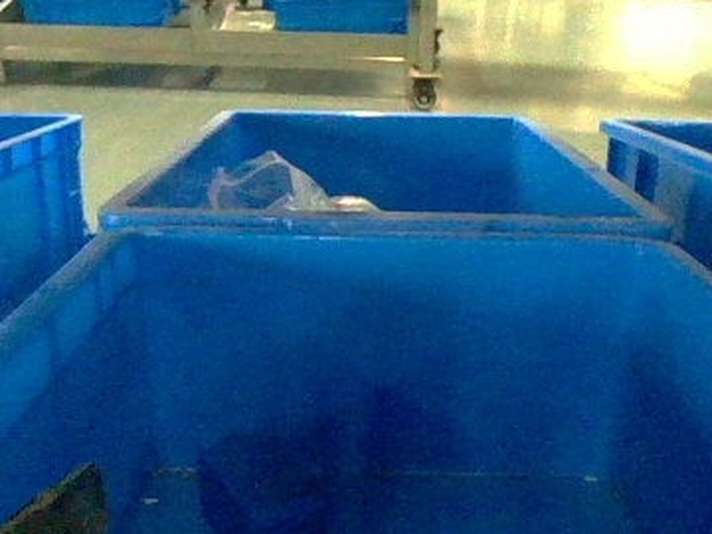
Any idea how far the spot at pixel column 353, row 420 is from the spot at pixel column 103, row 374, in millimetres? Around 157 mm
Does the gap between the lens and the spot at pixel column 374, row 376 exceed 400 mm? Yes
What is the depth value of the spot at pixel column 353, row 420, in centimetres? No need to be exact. Around 49 cm
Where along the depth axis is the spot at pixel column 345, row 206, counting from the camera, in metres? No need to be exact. Around 0.84 m
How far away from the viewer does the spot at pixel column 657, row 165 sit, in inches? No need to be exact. Around 31 in
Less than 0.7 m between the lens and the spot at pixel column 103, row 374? Yes
